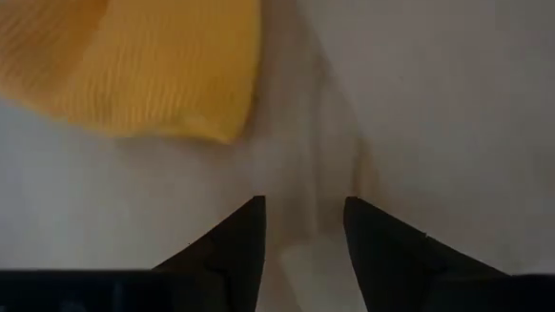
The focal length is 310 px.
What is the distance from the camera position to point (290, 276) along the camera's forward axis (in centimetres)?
11.4

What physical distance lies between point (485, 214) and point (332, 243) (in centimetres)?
5.4

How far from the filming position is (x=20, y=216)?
0.135 metres

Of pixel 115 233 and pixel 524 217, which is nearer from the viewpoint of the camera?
pixel 524 217

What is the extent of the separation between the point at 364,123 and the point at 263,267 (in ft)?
0.204

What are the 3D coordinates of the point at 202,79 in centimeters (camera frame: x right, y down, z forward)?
(-2.6, -2.6, 10.7)

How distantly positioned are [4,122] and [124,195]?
67 millimetres

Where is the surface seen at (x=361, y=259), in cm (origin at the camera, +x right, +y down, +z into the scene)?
(2.5, 3.1, 9.2)

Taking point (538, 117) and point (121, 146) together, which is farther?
point (121, 146)

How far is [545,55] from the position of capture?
0.102 m

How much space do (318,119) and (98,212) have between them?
0.320 feet

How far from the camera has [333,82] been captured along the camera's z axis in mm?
114

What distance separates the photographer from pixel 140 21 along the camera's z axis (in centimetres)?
10.3

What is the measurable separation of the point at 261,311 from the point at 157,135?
8.0cm

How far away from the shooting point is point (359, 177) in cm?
11.1

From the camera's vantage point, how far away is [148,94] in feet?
0.342

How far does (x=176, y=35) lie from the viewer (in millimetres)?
104

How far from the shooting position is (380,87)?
0.365 feet

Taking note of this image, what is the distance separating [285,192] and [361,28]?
6.7 centimetres

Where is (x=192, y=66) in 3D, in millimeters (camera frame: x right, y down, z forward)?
(-29, -30, 106)

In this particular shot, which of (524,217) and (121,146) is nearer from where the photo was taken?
(524,217)
